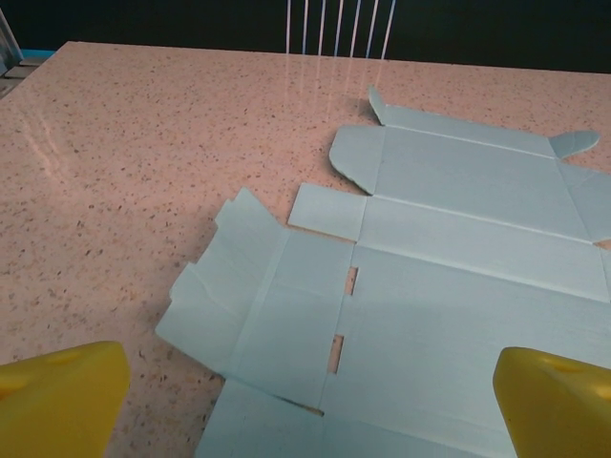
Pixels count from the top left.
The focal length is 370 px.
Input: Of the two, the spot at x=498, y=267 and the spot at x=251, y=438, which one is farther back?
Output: spot at x=498, y=267
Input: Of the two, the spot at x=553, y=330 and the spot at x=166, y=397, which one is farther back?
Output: spot at x=553, y=330
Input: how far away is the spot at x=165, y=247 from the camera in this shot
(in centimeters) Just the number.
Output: 21.8
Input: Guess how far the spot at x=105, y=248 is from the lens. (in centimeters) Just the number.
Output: 21.4
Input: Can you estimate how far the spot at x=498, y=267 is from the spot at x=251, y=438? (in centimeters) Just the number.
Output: 16.8
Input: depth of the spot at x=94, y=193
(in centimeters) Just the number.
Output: 24.6
